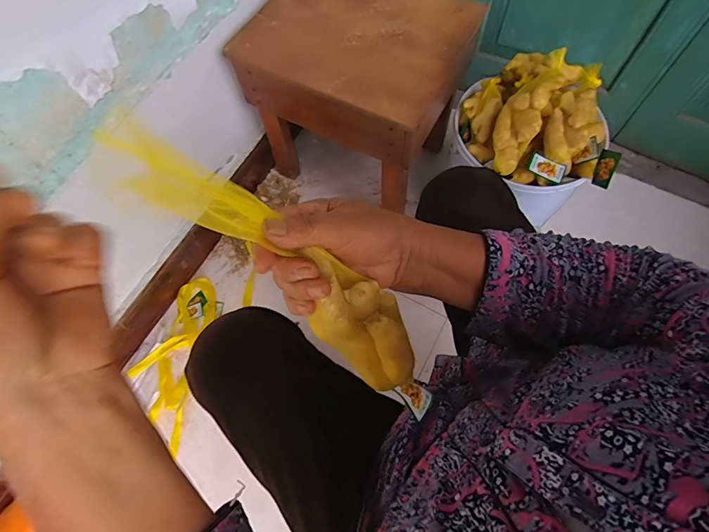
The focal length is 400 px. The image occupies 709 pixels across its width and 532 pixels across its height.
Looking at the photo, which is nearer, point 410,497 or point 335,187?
point 410,497

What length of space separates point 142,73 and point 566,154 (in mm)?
725

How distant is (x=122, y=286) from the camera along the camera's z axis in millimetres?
822

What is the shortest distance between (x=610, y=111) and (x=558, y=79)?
18.85 inches

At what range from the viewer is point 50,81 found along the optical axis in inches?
21.53

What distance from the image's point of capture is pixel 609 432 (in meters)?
0.217

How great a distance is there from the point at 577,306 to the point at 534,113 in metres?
0.481

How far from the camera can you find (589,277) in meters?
0.317

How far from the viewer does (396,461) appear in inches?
15.33

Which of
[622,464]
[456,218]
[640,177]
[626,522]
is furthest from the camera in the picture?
[640,177]

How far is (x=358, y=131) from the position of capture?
0.763 metres

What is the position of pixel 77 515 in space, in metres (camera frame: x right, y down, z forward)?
(-0.130, 0.117, 0.188)

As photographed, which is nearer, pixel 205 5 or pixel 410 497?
pixel 410 497

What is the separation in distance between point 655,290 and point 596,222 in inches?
38.89

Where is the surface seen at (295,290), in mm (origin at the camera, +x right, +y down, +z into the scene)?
(-42, 17, 283)

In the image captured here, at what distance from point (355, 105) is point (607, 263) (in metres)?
0.504

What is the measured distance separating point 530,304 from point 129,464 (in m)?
0.291

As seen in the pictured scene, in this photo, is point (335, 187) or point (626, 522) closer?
point (626, 522)

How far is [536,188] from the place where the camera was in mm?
723

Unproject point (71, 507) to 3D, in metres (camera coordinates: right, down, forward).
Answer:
(-0.132, 0.112, 0.186)

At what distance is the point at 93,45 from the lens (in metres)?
0.583

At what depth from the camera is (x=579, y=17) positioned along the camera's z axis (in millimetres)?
1058

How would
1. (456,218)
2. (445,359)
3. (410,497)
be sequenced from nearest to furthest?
(410,497) < (445,359) < (456,218)
